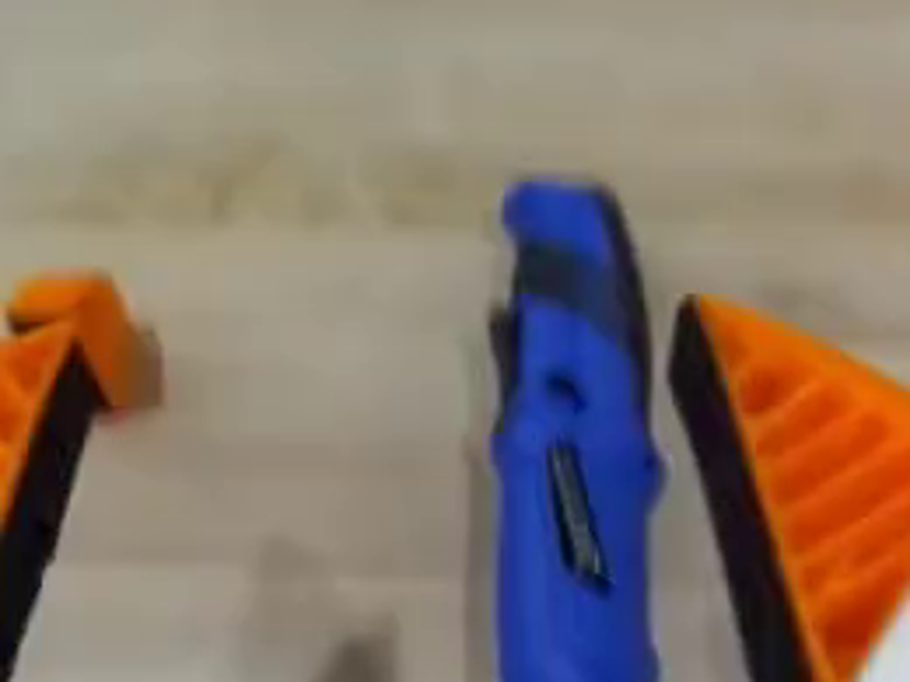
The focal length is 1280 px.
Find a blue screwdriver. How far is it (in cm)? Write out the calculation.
Pixel: (572, 442)
Opposite edges: (500, 517), (647, 512)
Apparent span = sqrt((647 - 500)^2 + (517 - 512)^2) = 147 px
Physical span ≈ 4.7 cm
Depth = focal length * physical span / apparent span = 1280 * 4.7 / 147 = 40.9 cm
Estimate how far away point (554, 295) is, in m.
0.442
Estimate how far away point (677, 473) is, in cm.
44.6
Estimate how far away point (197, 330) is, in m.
0.483
